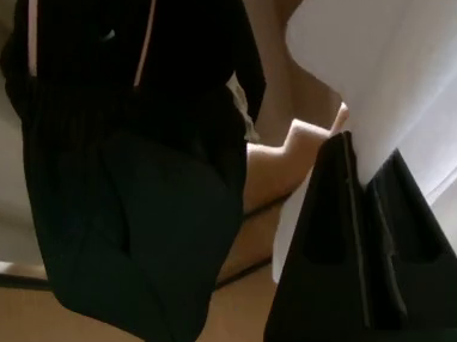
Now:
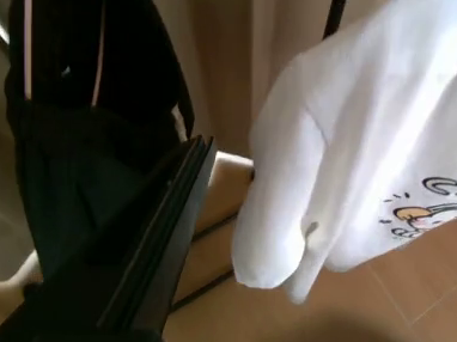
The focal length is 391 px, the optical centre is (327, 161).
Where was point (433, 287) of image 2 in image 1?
out of view
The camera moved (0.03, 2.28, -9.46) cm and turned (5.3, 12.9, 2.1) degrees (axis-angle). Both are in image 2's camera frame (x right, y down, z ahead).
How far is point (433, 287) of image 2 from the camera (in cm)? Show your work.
Same point in image 1: out of view, so can't triangulate
Depth by eye ≈ 139.7 cm
